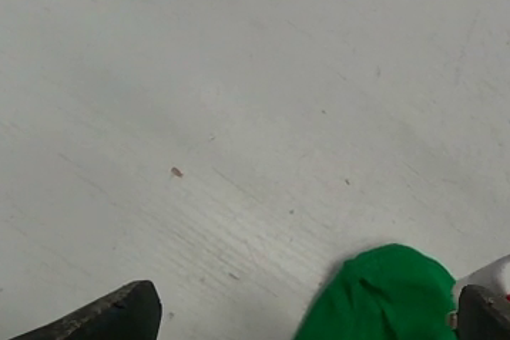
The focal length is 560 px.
[request] Tell me how much farther the gripper must advance to line up with the green cloth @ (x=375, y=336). [centimeters] Answer in a sentence.
[reply] That'd be 8.9 centimeters.
[request] Compute the lateral displacement of the green cloth from the center of the fingertips. [centimeters] Tell me briefly.
[reply] Just about 3.6 centimeters right.
